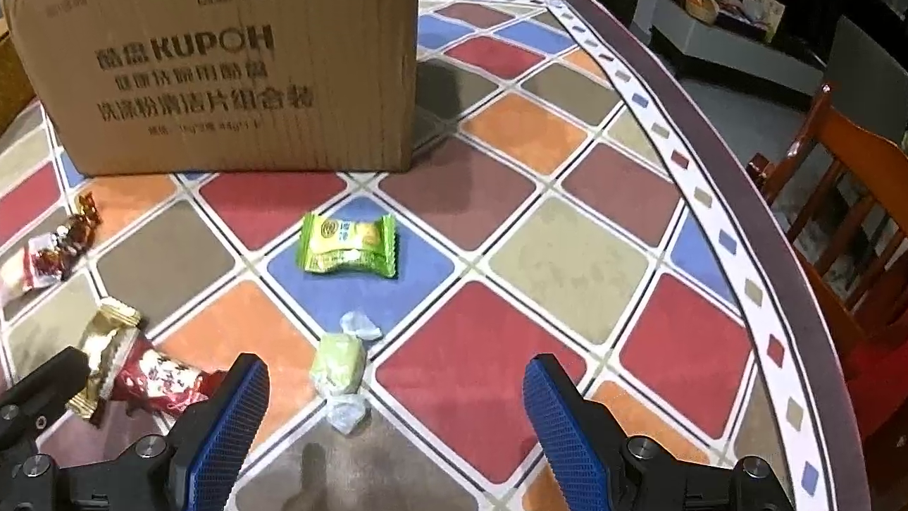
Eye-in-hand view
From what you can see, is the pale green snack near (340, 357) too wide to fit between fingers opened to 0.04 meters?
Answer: no
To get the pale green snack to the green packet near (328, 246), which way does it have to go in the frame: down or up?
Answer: up
